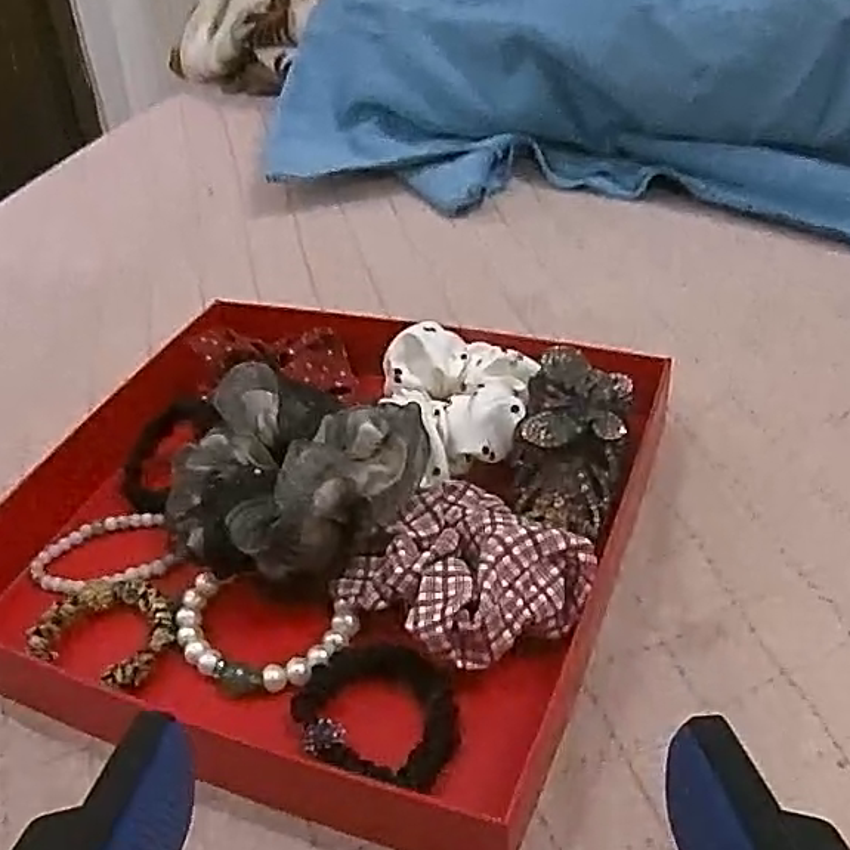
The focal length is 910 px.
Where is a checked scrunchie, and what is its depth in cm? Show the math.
Pixel: (482, 580)
Endpoints: (386, 542), (572, 629)
Apparent size = √((572 − 386)² + (629 − 542)²) = 205 px
Actual size ≈ 6.9 cm
Depth = focal length × actual size ÷ apparent size = 910 × 6.9 ÷ 205 = 30.6 cm
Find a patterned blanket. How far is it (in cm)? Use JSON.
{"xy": [268, 11], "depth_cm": 75.7}
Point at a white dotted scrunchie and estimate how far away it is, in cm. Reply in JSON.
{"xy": [463, 395], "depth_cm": 36.5}
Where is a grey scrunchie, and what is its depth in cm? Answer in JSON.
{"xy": [290, 469], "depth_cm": 29.8}
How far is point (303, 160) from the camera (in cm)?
63.9
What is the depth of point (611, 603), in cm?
32.6
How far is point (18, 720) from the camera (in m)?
0.30
